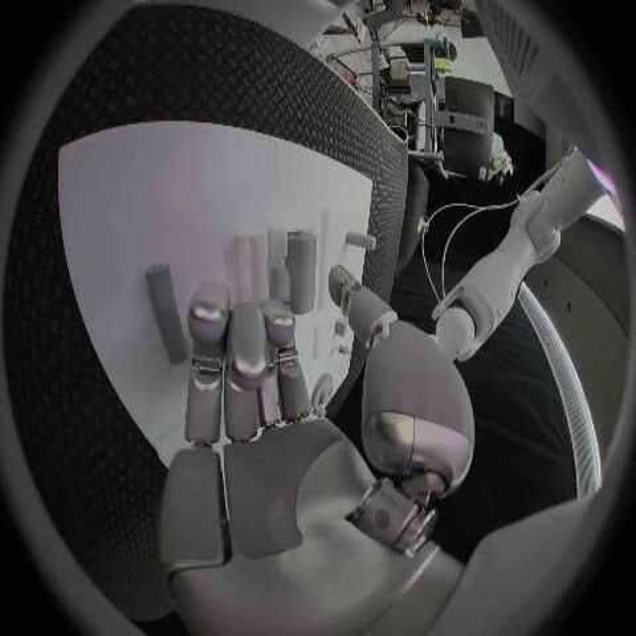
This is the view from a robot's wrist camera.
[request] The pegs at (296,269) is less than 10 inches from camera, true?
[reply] yes
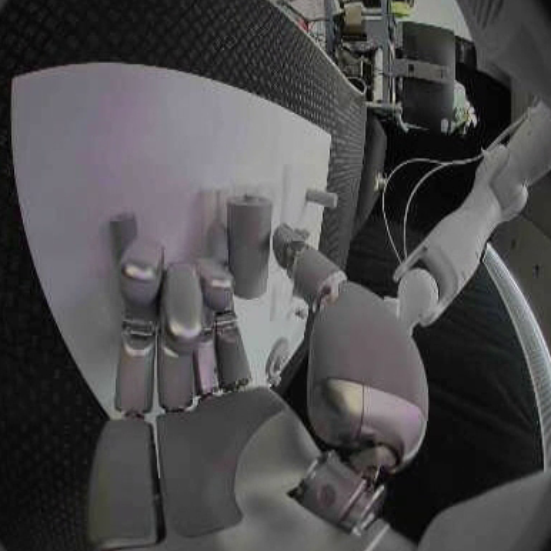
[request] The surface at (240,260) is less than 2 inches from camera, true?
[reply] no
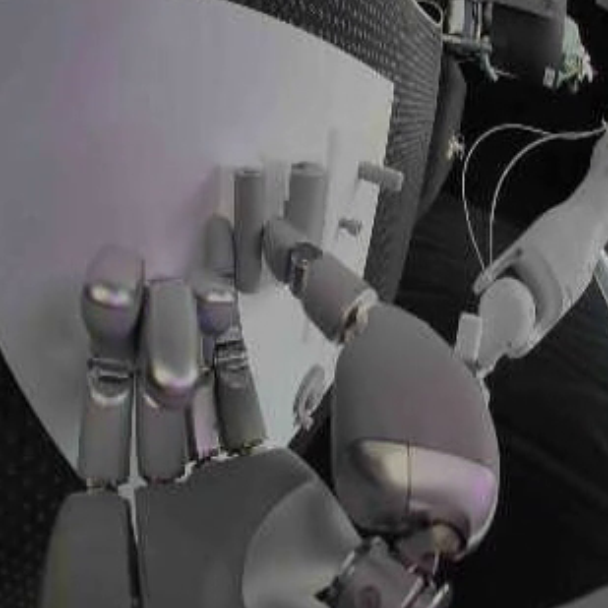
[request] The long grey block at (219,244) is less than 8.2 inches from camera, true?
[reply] yes
